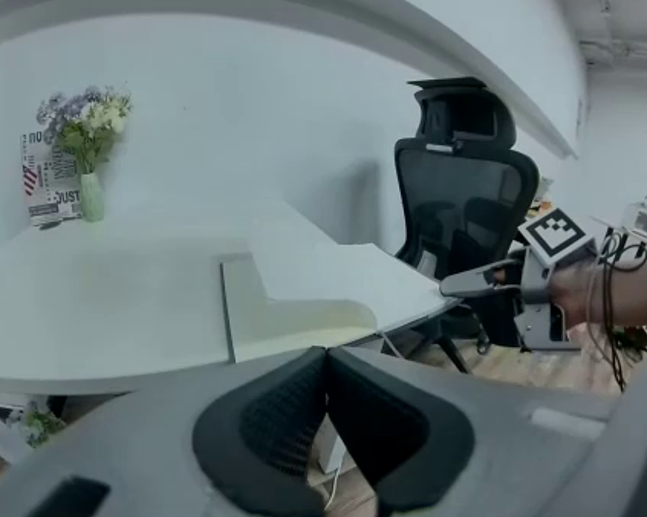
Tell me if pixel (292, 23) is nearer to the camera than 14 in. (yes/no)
No
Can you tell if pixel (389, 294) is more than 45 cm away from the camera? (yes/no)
No
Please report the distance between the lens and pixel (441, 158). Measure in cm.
~60.8 cm
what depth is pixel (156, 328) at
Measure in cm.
~21.9 cm
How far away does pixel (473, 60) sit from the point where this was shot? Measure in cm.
~76.3 cm
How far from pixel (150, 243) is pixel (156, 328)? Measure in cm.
~25.5 cm
